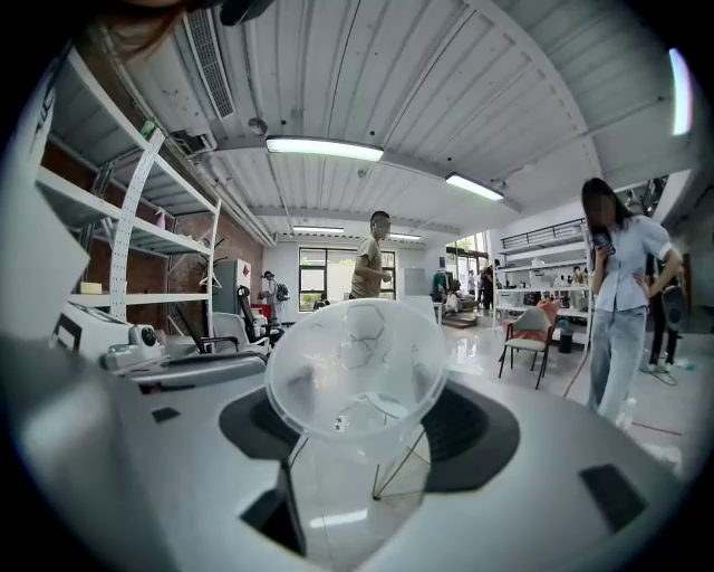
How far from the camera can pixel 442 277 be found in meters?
5.82

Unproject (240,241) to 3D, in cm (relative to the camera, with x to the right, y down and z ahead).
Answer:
(-281.3, -101.1, 334.1)

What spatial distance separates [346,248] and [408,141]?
394.4cm

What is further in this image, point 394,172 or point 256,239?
point 256,239

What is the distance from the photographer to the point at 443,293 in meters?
5.78

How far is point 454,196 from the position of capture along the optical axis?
2.92 metres

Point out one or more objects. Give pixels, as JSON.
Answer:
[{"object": "cup", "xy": [358, 368]}]

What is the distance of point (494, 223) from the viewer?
12.693ft

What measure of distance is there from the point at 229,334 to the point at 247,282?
1.22 m

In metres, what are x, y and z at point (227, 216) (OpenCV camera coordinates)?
(-2.651, -1.362, 2.650)

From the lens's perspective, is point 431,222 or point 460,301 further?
point 460,301

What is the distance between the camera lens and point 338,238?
5.41 m

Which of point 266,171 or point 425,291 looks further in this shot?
point 425,291

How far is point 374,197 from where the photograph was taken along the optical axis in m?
3.16

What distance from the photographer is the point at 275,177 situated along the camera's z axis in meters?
2.31

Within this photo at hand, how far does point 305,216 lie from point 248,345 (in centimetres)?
301.2

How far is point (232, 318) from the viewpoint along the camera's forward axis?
139.1 cm

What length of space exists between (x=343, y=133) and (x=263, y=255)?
4558 millimetres
